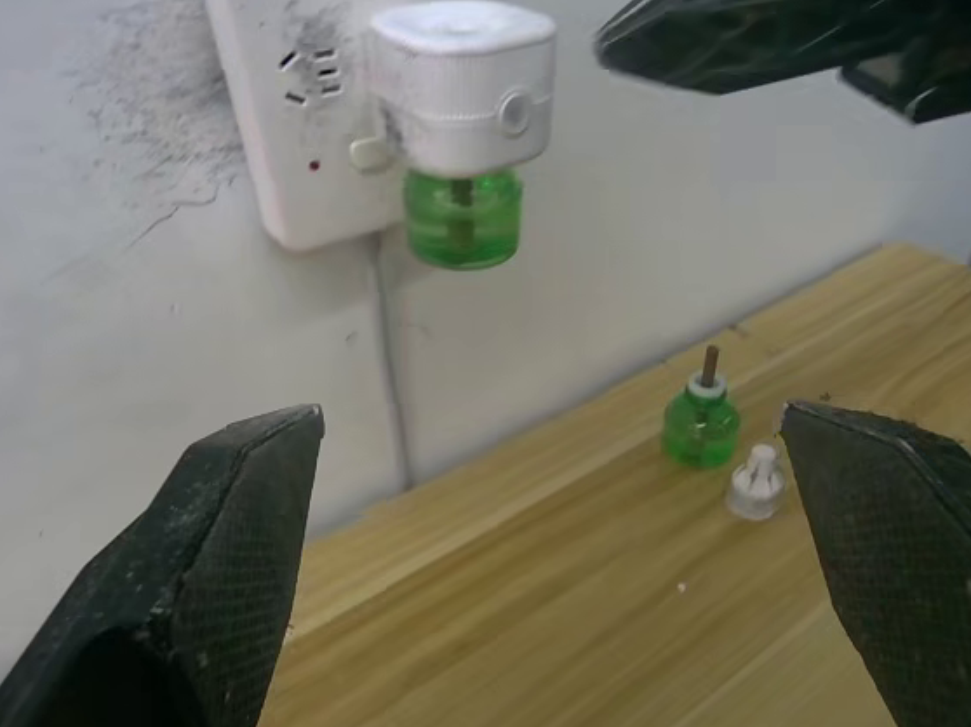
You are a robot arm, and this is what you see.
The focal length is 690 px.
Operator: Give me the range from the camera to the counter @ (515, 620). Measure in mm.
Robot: 341
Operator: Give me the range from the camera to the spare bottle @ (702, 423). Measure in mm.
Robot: 409
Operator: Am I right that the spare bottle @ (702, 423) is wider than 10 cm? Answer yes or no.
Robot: no
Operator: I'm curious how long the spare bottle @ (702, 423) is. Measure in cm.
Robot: 5.9
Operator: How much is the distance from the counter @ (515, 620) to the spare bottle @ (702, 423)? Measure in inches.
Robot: 6.4
